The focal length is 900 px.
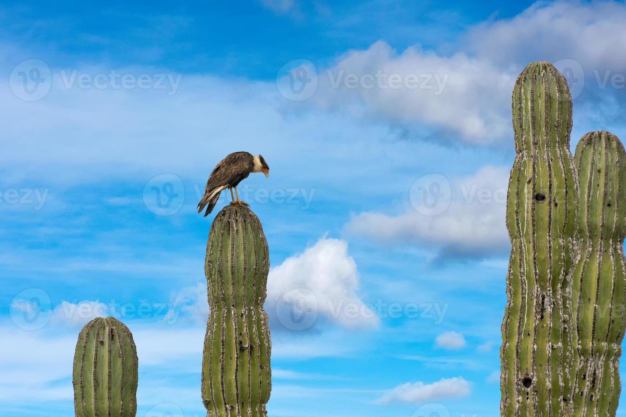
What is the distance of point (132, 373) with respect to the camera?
13.1 meters

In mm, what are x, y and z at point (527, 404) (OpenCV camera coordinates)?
(3083, 2810, 12776)

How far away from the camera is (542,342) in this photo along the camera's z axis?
12719mm

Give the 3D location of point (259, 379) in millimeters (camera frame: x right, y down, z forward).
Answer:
(-865, 2774, 14515)

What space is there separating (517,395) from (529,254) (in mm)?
2044

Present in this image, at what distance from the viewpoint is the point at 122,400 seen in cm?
1291

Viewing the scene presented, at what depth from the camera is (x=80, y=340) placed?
43.2 ft

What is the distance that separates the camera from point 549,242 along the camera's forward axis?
12938 mm

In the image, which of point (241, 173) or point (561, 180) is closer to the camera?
point (561, 180)

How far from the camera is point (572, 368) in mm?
12958

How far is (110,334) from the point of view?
1306 cm

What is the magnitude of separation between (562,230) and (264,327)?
16.6 feet

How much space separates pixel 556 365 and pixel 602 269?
2.05 m

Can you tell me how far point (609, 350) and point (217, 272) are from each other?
251 inches

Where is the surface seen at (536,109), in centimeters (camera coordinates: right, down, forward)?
(337, -150, 1345)

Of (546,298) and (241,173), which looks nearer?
(546,298)

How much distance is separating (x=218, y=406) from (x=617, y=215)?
23.3 feet

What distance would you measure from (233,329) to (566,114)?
6.22m

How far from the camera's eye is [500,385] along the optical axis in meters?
13.2

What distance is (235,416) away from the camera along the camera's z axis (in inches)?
567

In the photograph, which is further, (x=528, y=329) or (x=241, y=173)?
(x=241, y=173)
